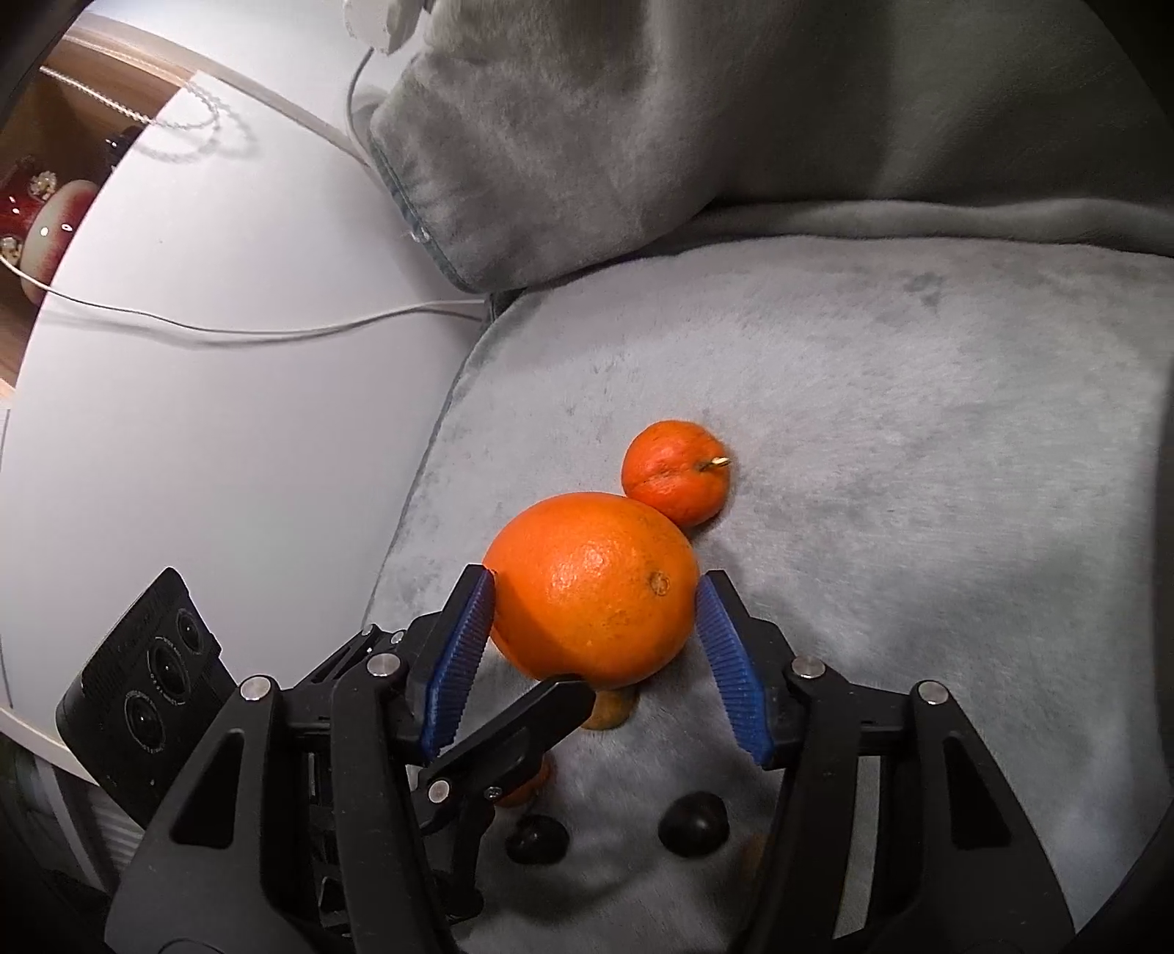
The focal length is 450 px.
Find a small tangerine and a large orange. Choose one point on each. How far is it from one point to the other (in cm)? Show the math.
Small tangerine: pixel (676, 473), depth ≈ 15.8 cm
Large orange: pixel (591, 595), depth ≈ 11.3 cm
Offset in the image plane ≈ 4.3 cm
Depth offset = 15.8 − 11.3 = 4.5 cm
Straight-line distance = √(offset in the image plane² + depth offset²) = √(4.3² + 4.5²) = 6.2 cm
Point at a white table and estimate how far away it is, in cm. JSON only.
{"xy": [219, 439], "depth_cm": 25.4}
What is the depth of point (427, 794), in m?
0.086
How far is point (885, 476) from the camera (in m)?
0.128
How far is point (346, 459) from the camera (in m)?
0.329
